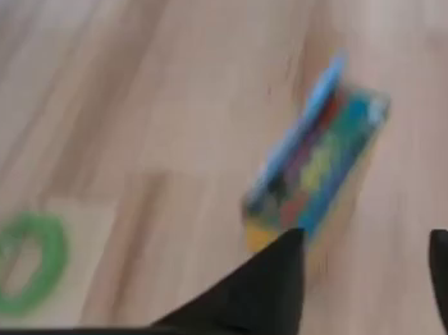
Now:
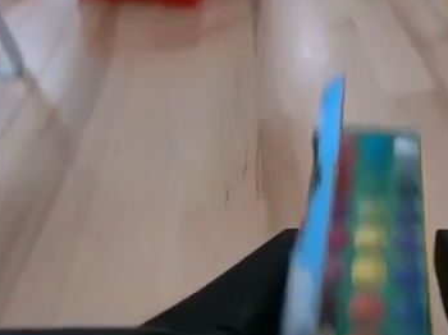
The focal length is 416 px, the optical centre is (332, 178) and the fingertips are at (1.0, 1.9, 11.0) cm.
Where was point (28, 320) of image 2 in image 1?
[117, 161]
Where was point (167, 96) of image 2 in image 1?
out of view
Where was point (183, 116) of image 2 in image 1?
[247, 10]
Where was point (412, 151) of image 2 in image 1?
[376, 117]
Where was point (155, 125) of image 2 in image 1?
[223, 14]
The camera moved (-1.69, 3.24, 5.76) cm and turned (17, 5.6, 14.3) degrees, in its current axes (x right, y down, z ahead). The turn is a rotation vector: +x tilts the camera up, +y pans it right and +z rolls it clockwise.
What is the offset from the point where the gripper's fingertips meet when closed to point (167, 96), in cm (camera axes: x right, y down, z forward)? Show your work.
Match in image 1: out of view, so can't triangulate
Depth ≈ 29.4 cm
Right of the camera ≈ -11.8 cm
Down from the camera ≈ -5.9 cm
From the fingertips = (right, down, depth) - fingertips = (-11.8, -5.9, 29.4) - (1.0, 1.9, 11.0) = (-12.8, -7.8, 18.4) cm
Would the fingertips close on that exact spot? no
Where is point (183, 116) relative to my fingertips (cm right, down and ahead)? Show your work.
Match in image 1: (247, 10)
Lens distortion: small
Corrected for the turn = (247, 10) rotated by (-17, -5.6, -14.3) degrees = (188, 167)
Disparity in y = 167 - 116 = 51 px
Pixels from centre = 167 - 178 = -11 px
Depth = (focal length · move down - pixels from centre · move ahead) / disparity = (416 · 3.24 - (-11) · 5.76) / 51 = (1347.84 - (-63.36)) / 51 = 1411.2 / 51 = 27.7 cm
Right of the camera = (x - centre x) · depth / focal length = (183 - 332) · 27.7 / 416 = -9.9 cm
Down from the camera = (y - centre y) · depth / focal length = (116 - 178) · 27.7 / 416 = -4.1 cm
From the fingertips = (right, down, depth) - fingertips = (-9.9, -4.1, 27.7) - (1.0, 1.9, 11.0) = (-10.9, -6.0, 16.7) cm
Would the fingertips close on that exact spot? no
